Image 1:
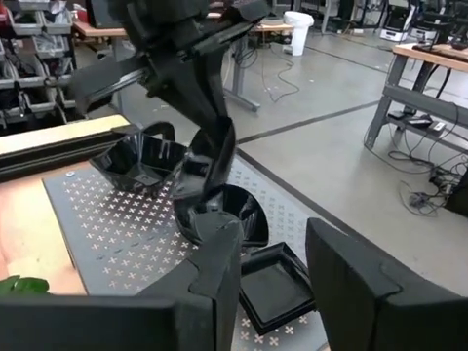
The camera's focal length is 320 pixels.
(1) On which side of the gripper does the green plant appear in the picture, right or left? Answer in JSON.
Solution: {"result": "left"}
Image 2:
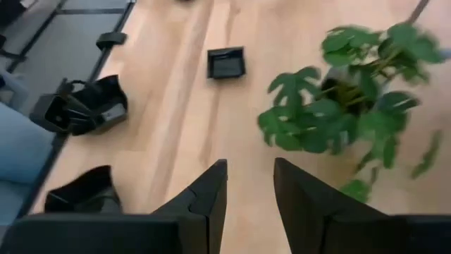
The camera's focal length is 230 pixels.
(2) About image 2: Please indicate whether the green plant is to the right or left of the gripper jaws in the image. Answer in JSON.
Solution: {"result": "right"}
